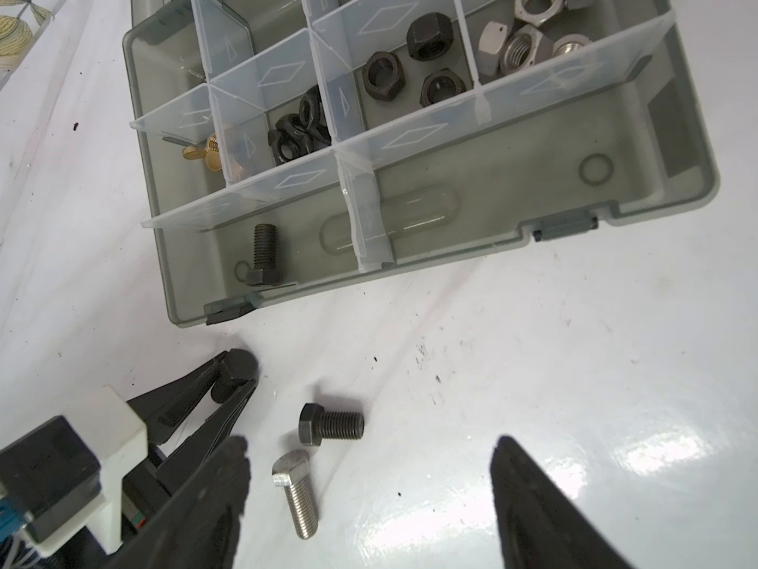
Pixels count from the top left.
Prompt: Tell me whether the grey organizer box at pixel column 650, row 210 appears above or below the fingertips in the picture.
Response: above

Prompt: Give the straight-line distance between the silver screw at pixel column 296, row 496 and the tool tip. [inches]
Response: ~8 in

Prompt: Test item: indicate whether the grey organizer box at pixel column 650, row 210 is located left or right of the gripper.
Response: right

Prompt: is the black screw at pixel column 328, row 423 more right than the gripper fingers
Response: no

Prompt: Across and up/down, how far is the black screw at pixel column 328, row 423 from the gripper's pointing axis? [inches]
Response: left: 1 in, down: 4 in

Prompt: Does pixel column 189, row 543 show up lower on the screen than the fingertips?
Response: yes

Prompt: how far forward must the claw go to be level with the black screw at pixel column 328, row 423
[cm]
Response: ~11 cm

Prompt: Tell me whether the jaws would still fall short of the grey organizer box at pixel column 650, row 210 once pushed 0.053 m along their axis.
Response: yes

